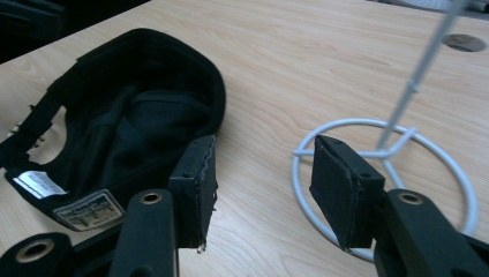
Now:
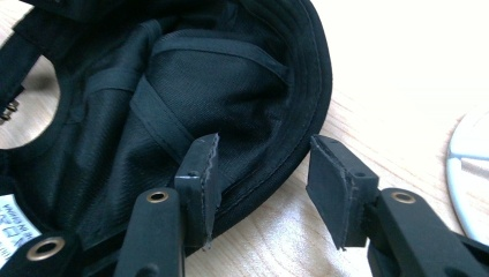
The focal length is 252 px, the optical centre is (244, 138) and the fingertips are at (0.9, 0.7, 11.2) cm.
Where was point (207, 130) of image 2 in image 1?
[160, 144]
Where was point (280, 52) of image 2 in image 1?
[208, 102]
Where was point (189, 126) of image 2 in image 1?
[150, 142]
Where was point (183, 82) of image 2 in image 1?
[148, 118]
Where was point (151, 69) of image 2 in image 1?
[129, 112]
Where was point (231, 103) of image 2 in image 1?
[175, 128]
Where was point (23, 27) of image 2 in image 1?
[53, 88]
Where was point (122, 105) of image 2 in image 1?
[110, 134]
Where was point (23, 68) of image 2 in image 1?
[50, 114]
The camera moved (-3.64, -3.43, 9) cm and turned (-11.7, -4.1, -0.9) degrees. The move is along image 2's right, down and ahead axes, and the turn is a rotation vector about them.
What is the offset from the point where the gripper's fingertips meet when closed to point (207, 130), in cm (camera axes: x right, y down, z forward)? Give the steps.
Match in image 1: (160, 144)
Lens distortion: small
Without the rotation = (160, 144) rotated by (11.7, 4.1, 0.9) degrees = (179, 91)
Parallax in y = 91 - 130 = -39 px
Pixels from centre = 91 - 138 = -47 px
Depth = (focal length * move down - pixels from centre * move ahead) / parallax = (252 * (-3.43) - (-47) * 9) / (-39) = (-864.36 - (-423)) / (-39) = -441.36 / (-39) = 11.3 cm
Right of the camera = (x - centre x) * depth / focal length = (207 - 244) * 11.3 / 252 = -1.7 cm
Down from the camera = (y - centre y) * depth / focal length = (130 - 138) * 11.3 / 252 = -0.4 cm
From the fingertips = (right, down, depth) - fingertips = (-1.7, -0.4, 11.3) - (0.9, 0.7, 11.2) = (-2.6, -1.1, 0.1) cm
Between the fingers? maybe
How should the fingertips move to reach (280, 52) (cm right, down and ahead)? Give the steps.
Match in image 1: (208, 102)
Lens distortion: small
Without the rotation = (208, 102) rotated by (11.7, 4.1, 0.9) degrees = (226, 47)
Parallax in x = 226 - 280 = -54 px
Pixels from centre = 226 - 244 = -18 px
Depth = (focal length * move right - pixels from centre * move ahead) / parallax = (252 * (-3.64) - (-18) * 9) / (-54) = (-917.28 - (-162)) / (-54) = -755.28 / (-54) = 14.0 cm
Right of the camera = (x - centre x) * depth / focal length = (280 - 244) * 14.0 / 252 = 2.0 cm
Down from the camera = (y - centre y) * depth / focal length = (52 - 138) * 14.0 / 252 = -4.8 cm
From the fingertips = (right, down, depth) - fingertips = (2.0, -4.8, 14.0) - (0.9, 0.7, 11.2) = (1.1, -5.5, 2.8) cm
Between the fingers? no
